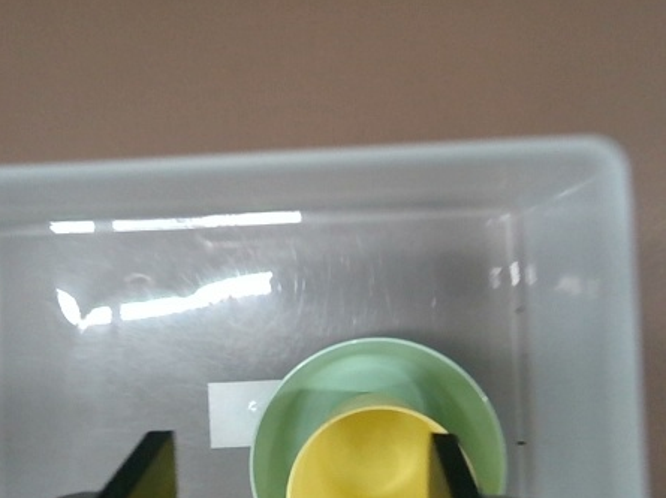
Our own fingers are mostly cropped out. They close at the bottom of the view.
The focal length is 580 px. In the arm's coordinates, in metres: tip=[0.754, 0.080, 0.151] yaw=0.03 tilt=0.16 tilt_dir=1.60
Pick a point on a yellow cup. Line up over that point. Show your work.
Yellow cup: at (356, 494)
Spot straight below the gripper: (313, 424)
Offset right in the picture ≈ 0.019 m
Offset up in the picture ≈ -0.049 m
Picture right, in the arm's axes = (cos(yaw), sin(yaw)) = (cos(0.03), sin(0.03)) = (1.000, 0.030)
Picture up, in the arm's axes = (-sin(yaw), cos(yaw)) = (-0.030, 1.000)
Move = offset right × picture right + offset up × picture up = 0.019 × (1.000, 0.030) + (-0.049) × (-0.030, 1.000) = (0.020, -0.048) m
New position = tip + move = (0.754, 0.080) + (0.020, -0.048) = (0.774, 0.032) m
Length of the move = √(0.020² + (-0.048)²) = 0.052 m
Lined up before moving (within 0.02 m)? 0.052 ≥ 0.02, so no
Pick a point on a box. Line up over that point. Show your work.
Box: at (51, 313)
Spot straight below the gripper: (313, 424)
Offset right in the picture ≈ -0.149 m
Offset up in the picture ≈ 0.047 m
Picture right, in the arm's axes = (cos(yaw), sin(yaw)) = (cos(0.03), sin(0.03)) = (1.000, 0.030)
Picture up, in the arm's axes = (-sin(yaw), cos(yaw)) = (-0.030, 1.000)
Move = offset right × picture right + offset up × picture up = -0.149 × (1.000, 0.030) + 0.047 × (-0.030, 1.000) = (-0.150, 0.043) m
New position = tip + move = (0.754, 0.080) + (-0.150, 0.043) = (0.604, 0.123) m
Length of the move = √((-0.150)² + 0.043²) = 0.156 m
Lined up before moving (within 0.02 m)? 0.156 ≥ 0.02, so no
